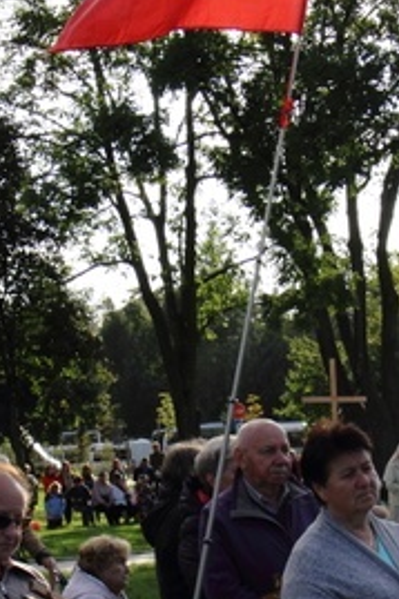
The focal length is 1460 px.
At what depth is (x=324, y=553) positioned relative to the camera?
185 inches

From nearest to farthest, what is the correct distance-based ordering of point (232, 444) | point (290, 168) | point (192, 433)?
point (232, 444)
point (290, 168)
point (192, 433)

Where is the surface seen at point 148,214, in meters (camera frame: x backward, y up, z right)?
(-30.59, 1.77, -1.07)

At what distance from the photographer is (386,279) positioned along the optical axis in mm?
27685

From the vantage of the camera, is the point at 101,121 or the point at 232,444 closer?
the point at 232,444

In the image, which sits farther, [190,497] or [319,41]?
[319,41]

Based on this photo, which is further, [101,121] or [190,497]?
[101,121]

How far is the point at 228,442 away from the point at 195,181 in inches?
938

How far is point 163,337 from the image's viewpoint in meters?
30.4

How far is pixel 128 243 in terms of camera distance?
31.1 meters

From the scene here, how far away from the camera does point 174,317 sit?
3066cm

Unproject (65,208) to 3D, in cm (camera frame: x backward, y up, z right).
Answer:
(-2978, 186, -272)

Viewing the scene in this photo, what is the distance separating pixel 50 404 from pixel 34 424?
0.90m

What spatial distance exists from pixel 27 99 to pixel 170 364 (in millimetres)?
6626

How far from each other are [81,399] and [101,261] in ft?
13.9

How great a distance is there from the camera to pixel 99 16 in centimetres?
698

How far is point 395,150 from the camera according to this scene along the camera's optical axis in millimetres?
24403

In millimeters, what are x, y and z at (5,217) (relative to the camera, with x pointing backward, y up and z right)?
(-29841, 1678, -3953)

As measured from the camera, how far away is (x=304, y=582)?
467 cm

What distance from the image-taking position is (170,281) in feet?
100

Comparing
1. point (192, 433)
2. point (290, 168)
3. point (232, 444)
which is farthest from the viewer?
point (192, 433)

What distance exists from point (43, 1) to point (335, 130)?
383 inches

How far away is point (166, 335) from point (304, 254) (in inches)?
235
